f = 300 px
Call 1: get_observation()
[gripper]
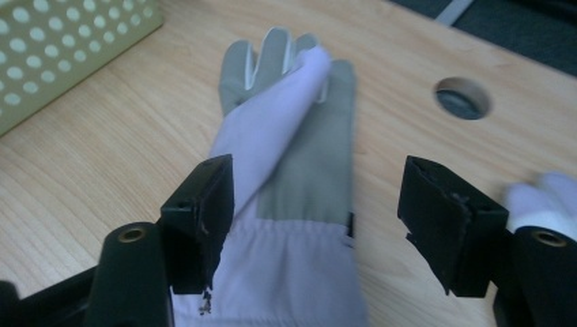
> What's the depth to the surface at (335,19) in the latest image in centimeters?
31.3 cm.
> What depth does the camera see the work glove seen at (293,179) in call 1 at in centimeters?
19.3 cm.
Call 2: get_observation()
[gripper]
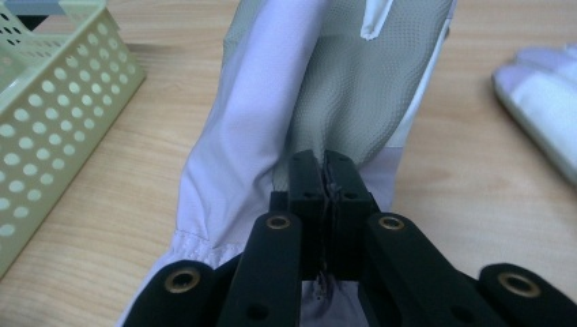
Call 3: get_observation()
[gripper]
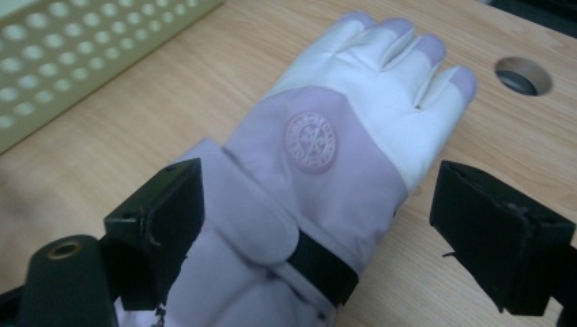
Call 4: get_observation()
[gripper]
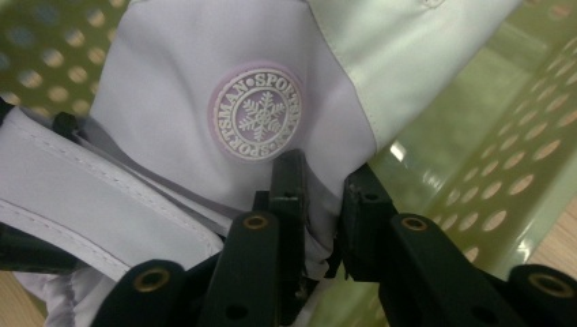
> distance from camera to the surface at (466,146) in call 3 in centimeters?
23.0 cm.
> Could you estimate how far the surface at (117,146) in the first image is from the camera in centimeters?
23.5 cm.
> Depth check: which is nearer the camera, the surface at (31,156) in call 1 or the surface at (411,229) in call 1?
The surface at (411,229) in call 1.
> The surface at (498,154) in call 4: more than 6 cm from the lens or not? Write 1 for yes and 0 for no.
1
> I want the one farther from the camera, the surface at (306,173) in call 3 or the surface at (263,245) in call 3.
The surface at (306,173) in call 3.
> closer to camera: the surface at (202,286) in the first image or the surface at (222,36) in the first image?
The surface at (202,286) in the first image.
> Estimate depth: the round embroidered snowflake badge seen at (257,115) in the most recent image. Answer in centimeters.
8.4 cm.
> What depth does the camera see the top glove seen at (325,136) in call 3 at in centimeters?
14.7 cm.
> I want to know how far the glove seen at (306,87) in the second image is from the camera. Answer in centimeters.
14.8 cm.
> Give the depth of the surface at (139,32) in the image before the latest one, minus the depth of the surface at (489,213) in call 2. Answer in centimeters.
5.9 cm.
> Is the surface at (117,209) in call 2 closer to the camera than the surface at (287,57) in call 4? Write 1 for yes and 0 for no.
0
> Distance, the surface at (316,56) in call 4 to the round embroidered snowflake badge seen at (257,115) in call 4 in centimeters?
2.4 cm.
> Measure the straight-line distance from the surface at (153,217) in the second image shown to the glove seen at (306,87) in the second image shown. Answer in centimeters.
16.6 cm.
